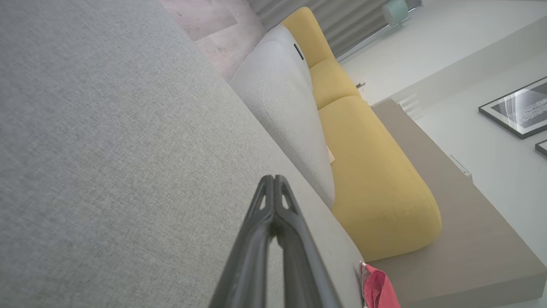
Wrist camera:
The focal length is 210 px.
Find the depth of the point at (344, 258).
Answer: approx. 47.2 cm
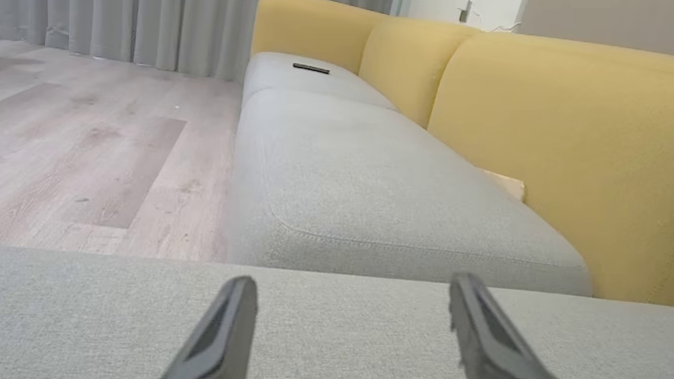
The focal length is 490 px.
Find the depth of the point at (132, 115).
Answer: approx. 229.4 cm
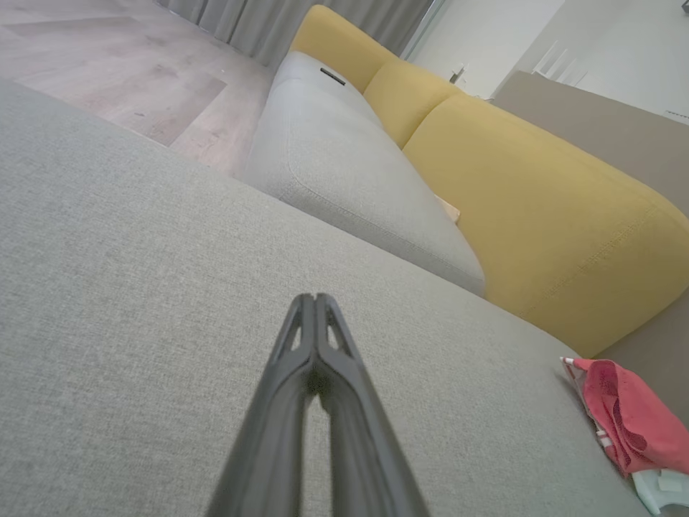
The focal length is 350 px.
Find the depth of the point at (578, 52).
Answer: approx. 177.1 cm
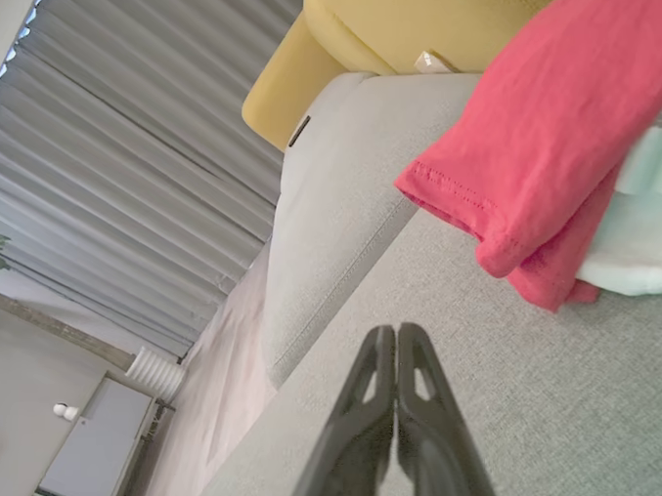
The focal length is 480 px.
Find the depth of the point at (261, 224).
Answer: approx. 401.1 cm
